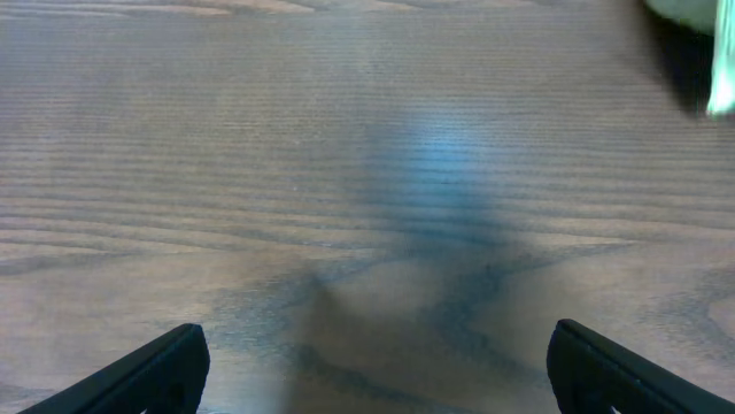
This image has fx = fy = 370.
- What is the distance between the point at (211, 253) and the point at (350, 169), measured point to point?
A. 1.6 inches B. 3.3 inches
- B. 3.3 inches
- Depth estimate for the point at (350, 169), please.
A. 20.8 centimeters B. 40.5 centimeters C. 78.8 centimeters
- A. 20.8 centimeters
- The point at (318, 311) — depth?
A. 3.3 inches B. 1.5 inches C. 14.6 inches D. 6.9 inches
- D. 6.9 inches
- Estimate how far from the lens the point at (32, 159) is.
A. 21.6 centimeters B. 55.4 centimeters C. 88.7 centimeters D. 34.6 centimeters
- A. 21.6 centimeters
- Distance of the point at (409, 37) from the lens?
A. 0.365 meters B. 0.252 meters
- B. 0.252 meters
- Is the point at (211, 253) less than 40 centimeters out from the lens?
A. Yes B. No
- A. Yes
